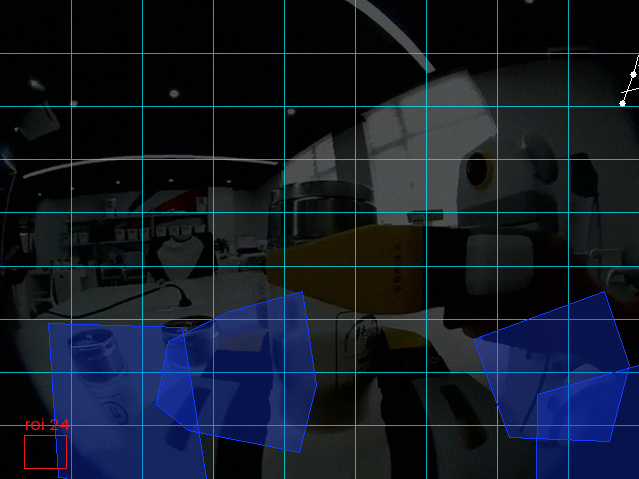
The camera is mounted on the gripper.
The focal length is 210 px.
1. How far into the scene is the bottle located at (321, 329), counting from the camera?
79 millimetres
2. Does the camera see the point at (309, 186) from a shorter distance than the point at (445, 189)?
yep
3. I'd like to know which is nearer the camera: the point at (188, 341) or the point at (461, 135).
the point at (188, 341)
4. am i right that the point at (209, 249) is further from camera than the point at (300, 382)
yep
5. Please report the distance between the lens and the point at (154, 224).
3556 millimetres
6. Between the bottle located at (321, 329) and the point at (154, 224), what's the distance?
5233 millimetres
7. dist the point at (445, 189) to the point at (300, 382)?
2367 millimetres
